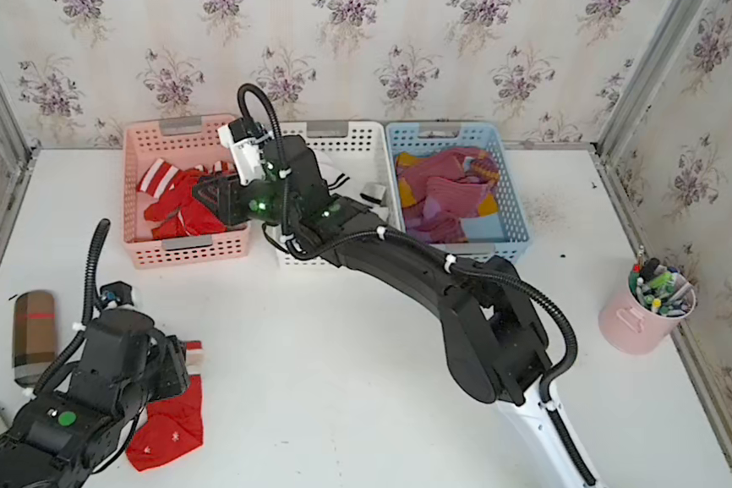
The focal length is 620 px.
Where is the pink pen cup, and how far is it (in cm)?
(639, 318), 87.7 cm
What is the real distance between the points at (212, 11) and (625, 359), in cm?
86.1
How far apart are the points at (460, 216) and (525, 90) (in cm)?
29.9
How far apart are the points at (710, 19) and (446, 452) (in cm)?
78.9
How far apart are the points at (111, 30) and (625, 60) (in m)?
0.92
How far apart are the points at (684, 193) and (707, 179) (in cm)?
6.4
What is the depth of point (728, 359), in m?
0.94
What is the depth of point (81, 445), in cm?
54.6
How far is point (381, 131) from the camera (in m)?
1.15
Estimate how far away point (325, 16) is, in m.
1.06
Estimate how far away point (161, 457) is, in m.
0.84
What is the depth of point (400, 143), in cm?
117.2
